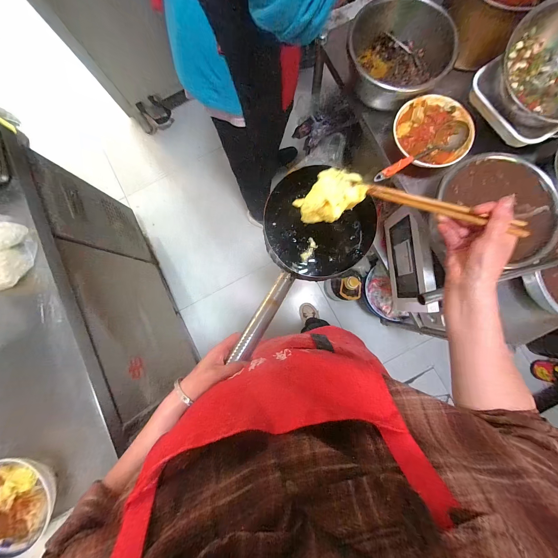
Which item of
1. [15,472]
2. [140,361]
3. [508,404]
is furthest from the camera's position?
[140,361]

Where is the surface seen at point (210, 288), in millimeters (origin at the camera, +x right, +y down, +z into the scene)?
(-423, 61, 1471)

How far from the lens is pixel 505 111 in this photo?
516mm

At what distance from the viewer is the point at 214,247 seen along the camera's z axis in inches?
59.11

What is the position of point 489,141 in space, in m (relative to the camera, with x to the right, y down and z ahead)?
(0.503, -0.330, 0.571)

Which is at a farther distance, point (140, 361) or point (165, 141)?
point (165, 141)

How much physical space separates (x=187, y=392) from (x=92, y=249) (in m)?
0.857

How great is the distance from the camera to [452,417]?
0.214 m

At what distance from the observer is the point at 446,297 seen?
334mm

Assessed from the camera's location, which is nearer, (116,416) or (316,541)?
(316,541)

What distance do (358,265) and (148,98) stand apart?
146.7cm

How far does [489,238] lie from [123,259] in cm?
121.3

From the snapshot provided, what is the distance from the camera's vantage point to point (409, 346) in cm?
126.4

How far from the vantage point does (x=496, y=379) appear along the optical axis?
11.56 inches

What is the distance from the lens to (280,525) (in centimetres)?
15.0

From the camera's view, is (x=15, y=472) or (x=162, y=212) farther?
(x=162, y=212)

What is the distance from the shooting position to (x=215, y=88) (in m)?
0.593

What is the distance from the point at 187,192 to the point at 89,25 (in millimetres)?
773

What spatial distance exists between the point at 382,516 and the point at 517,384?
0.268 m

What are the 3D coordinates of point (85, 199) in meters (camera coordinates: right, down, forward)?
(-0.798, -0.329, 0.985)

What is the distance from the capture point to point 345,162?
94.5cm

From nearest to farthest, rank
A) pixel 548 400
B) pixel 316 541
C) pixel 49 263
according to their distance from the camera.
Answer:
pixel 316 541, pixel 49 263, pixel 548 400

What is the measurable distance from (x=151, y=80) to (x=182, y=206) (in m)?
0.651
